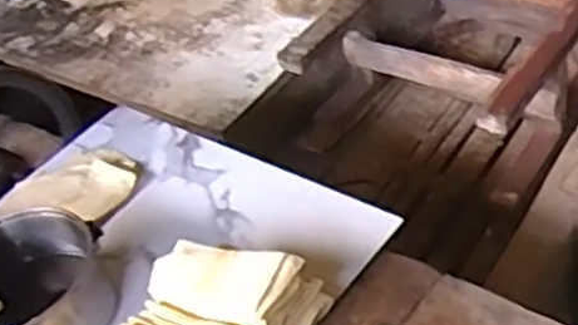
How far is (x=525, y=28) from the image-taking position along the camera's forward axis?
5.665ft

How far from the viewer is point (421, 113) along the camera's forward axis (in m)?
1.700

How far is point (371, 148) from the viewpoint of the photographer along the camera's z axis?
1.594 metres

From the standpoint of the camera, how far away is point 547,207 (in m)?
1.186

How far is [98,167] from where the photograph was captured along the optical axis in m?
1.138

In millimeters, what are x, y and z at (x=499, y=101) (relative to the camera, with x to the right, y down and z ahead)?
(324, -96, 1278)

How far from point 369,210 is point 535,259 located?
0.322 m

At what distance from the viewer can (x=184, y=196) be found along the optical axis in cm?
107.0

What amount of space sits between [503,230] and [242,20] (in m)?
0.685

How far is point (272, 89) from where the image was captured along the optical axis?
1572mm

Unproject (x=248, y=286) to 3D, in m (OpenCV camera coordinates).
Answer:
(-0.036, 0.120, 0.832)

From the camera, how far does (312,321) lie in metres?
0.859

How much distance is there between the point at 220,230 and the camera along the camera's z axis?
102.4 cm

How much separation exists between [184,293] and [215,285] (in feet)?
0.102

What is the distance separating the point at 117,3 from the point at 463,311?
124.5cm

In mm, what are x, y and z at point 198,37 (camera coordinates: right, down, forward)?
(-168, -243, 1725)
